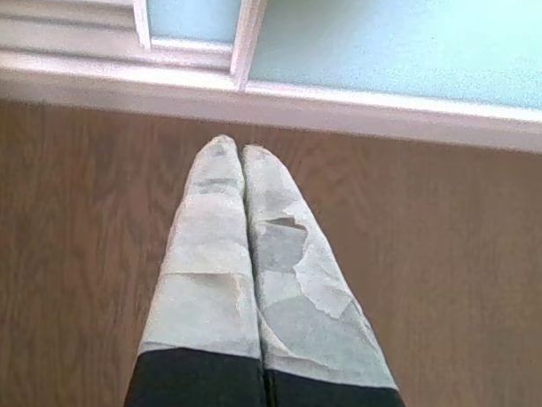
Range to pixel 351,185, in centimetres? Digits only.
75.3
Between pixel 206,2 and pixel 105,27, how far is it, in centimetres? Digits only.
15.3
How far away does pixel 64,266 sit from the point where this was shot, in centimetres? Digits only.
64.4
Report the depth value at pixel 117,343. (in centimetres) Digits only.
63.6
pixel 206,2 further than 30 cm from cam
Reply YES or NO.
YES
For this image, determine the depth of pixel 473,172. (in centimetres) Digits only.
79.2
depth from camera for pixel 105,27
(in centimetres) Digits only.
64.8
